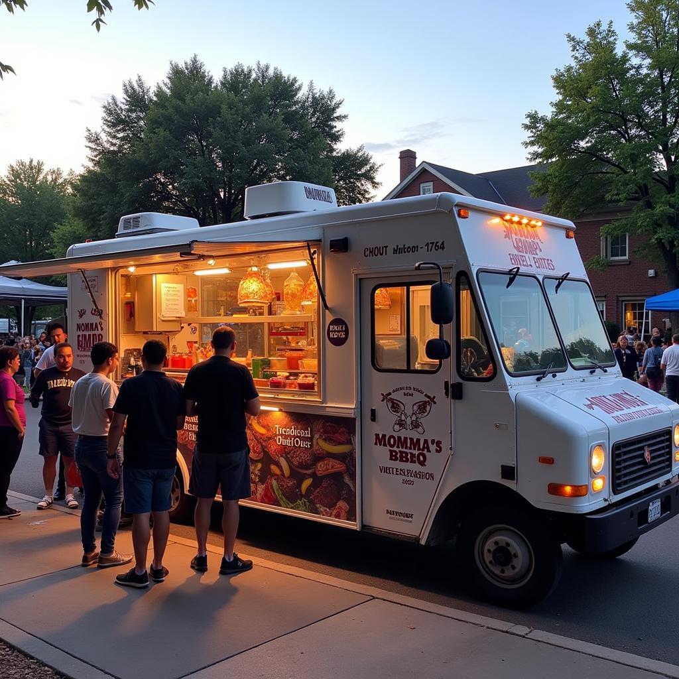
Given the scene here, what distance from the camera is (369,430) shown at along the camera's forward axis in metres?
5.62

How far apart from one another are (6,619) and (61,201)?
162 feet

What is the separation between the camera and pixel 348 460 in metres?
5.71

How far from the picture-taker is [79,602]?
498 centimetres

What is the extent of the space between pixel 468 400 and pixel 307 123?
2529 centimetres

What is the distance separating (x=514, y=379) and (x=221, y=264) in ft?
12.1

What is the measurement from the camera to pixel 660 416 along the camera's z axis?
543cm

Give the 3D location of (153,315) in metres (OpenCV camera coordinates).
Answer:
(-2.11, -0.27, 8.10)

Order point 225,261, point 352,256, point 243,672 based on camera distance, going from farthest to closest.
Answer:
point 225,261
point 352,256
point 243,672

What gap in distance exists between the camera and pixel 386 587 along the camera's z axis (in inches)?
213

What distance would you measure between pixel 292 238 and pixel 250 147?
21.0 meters

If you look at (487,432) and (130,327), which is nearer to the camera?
(487,432)

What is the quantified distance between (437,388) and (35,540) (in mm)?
4049

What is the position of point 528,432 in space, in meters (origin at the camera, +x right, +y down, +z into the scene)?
(1.24, 0.61, 4.70)

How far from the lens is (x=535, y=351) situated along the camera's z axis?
533 centimetres

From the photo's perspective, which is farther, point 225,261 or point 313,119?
point 313,119

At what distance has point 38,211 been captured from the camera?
48.4 m

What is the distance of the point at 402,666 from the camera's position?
4.00 metres

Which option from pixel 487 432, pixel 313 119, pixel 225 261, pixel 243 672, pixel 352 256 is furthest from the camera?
pixel 313 119

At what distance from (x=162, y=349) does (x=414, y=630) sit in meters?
2.62

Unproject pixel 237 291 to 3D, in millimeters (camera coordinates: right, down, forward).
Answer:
(-1114, -526, 7832)

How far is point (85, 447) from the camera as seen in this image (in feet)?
18.7

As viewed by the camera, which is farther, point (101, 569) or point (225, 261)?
point (225, 261)
